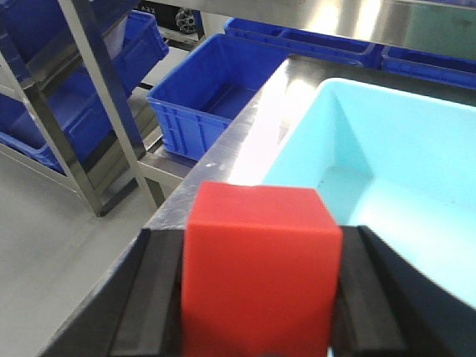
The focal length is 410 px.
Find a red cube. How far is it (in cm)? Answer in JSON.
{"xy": [258, 270], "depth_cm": 8.9}
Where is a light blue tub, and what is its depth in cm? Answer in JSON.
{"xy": [419, 165], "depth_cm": 36.3}
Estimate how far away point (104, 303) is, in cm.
7.9
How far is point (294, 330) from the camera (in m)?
0.094
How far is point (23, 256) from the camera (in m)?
1.304
